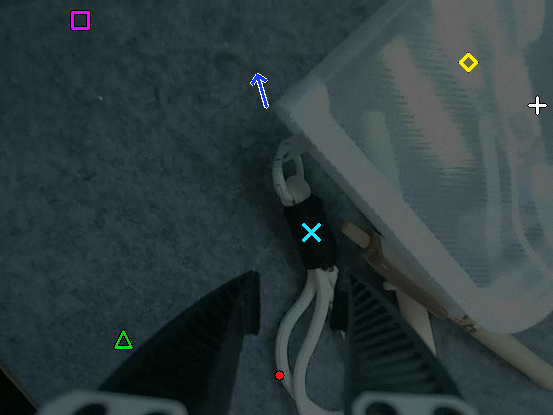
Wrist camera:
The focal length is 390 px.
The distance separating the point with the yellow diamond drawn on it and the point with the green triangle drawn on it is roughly 7.7 in.
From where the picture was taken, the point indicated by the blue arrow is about 6.5 in away.
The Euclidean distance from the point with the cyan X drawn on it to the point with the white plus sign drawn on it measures 4.5 in.
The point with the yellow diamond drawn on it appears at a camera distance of 6.4 in.
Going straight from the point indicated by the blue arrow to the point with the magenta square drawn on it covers 3.0 in.
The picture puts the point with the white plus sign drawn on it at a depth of 6.8 in.
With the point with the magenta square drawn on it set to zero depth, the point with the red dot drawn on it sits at 1.0 in.
